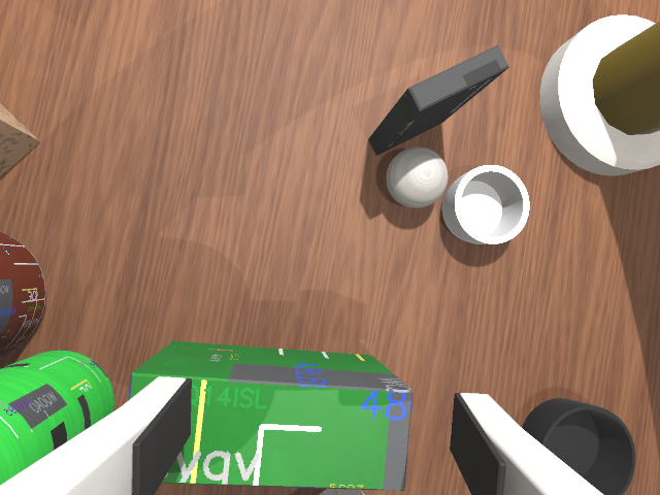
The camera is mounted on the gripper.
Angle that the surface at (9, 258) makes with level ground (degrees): 90 deg
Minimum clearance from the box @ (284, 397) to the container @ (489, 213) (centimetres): 8.0 cm
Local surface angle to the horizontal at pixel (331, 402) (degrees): 0 deg
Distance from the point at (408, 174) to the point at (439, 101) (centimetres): 4.8 cm
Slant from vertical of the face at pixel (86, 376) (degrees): 0 deg
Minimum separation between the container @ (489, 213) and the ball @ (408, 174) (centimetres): 0.5 cm
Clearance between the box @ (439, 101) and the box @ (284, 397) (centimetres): 11.0 cm
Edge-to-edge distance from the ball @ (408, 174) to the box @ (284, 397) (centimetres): 8.2 cm
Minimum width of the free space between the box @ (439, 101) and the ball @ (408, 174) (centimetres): 0.6 cm
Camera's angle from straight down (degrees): 8 deg
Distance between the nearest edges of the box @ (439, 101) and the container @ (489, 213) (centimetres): 3.1 cm
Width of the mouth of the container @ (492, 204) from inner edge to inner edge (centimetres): 3.5 cm
